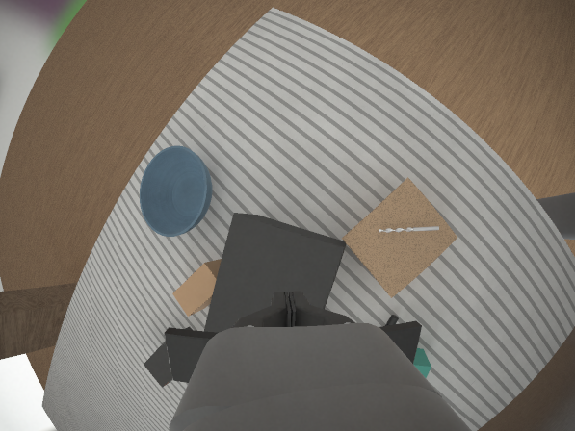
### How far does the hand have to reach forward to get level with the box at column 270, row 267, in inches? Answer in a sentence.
Moving straight along its axis, the tool tip reaches the level of the box at column 270, row 267 after 3.4 in.

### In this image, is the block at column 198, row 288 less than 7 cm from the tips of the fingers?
nope

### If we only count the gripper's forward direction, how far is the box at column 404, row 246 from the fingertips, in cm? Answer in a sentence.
Looking down the gripper's axis, the fingertips are behind the box at column 404, row 246 by 6.7 cm.

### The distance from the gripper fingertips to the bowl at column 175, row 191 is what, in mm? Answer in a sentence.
From the fingertips, the distance to the bowl at column 175, row 191 comes to 259 mm.

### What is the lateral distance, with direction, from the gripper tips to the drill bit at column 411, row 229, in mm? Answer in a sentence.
The lateral offset of the drill bit at column 411, row 229 from the gripper fingertips is 116 mm to the right.

